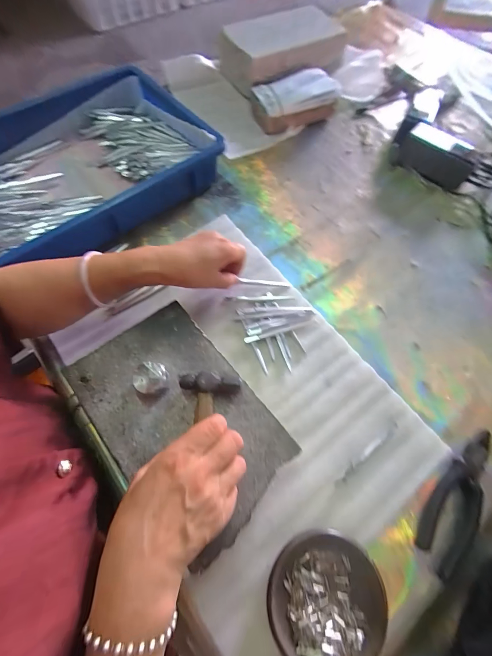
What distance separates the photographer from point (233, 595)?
288mm

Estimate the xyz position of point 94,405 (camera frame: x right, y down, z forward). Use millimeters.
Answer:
(-163, 83, 309)

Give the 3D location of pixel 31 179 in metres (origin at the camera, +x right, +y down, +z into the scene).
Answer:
(-0.376, -0.260, 0.503)

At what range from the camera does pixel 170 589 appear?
20.0cm

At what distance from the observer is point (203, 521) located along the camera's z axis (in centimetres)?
22.0

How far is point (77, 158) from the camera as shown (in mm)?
536

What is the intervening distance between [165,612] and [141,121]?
70.8 cm

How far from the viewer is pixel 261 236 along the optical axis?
47.8 cm

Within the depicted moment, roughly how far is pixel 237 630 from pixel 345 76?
945 millimetres

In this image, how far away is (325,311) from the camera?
419 millimetres

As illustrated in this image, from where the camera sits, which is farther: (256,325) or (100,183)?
(100,183)

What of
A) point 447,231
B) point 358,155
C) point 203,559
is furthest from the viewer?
point 358,155

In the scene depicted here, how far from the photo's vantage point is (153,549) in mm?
200

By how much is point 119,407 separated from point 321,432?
237 mm

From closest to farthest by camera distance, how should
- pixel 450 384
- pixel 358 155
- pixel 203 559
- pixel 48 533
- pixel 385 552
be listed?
1. pixel 48 533
2. pixel 203 559
3. pixel 385 552
4. pixel 450 384
5. pixel 358 155

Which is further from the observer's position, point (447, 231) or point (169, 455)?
point (447, 231)

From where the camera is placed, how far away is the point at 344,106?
60.9 centimetres

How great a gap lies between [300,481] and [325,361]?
15.0 cm

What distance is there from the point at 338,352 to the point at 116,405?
0.285 metres

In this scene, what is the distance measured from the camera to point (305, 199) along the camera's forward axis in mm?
509

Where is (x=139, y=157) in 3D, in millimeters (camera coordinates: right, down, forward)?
(-187, -298, 504)

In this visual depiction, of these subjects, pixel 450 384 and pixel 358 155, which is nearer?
pixel 450 384

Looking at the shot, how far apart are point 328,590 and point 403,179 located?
64.4 cm
